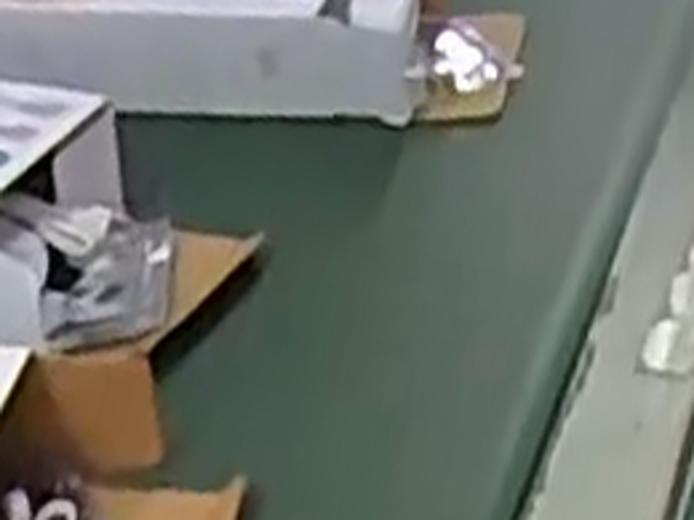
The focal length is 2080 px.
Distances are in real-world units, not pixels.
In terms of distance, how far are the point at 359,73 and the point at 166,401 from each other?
8.06 inches

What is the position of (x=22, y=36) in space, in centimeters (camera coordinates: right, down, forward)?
(-12.6, -8.7, 80.6)

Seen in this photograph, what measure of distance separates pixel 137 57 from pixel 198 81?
26 mm

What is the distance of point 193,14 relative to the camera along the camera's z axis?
2.583 feet

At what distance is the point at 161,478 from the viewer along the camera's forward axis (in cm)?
62.2

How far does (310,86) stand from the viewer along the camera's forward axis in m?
0.80

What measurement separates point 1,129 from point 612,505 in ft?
0.83

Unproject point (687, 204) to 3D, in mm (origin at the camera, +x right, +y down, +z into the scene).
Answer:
(118, -20, 732)

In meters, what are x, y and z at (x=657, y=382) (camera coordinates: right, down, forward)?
(0.094, 0.037, 0.642)

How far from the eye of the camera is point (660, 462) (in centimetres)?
61.1

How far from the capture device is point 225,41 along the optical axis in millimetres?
789

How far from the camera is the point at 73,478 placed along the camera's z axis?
61.4 cm

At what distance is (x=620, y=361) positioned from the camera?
65.1 centimetres

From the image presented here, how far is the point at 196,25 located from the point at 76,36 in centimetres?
4.9

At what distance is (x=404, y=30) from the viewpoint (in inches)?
33.31

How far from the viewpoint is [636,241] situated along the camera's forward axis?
695 millimetres

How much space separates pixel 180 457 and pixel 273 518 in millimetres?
35
